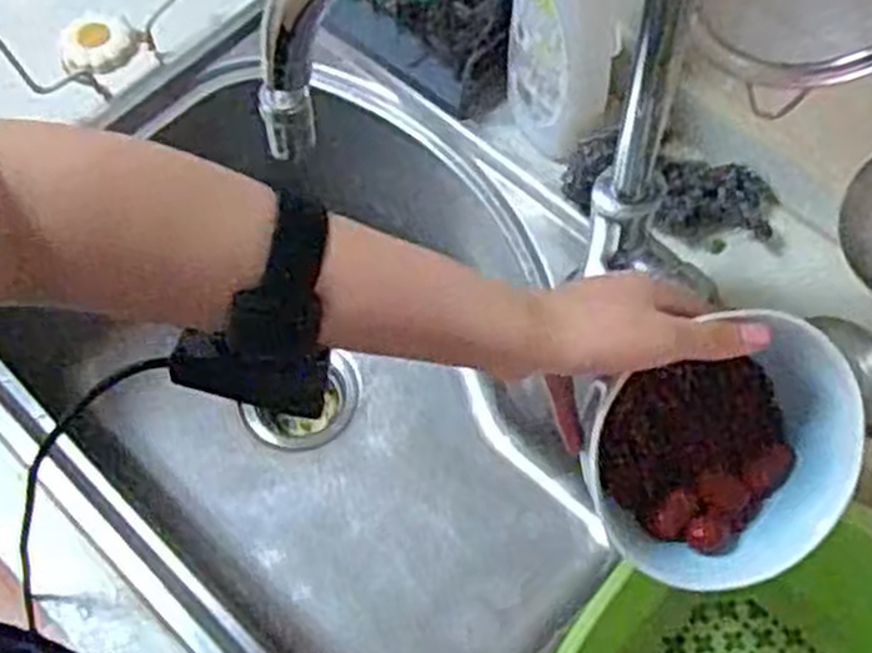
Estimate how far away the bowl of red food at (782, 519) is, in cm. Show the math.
Edge pixels: (581, 453), (863, 453)
True size ≈ 14.5 cm
Size in pixels = 863 − 581 = 282 px
Focal length ≈ 1000 px
Distance = focal length × true size / size in pixels = 1000 × 14.5 / 282 = 51.4 cm
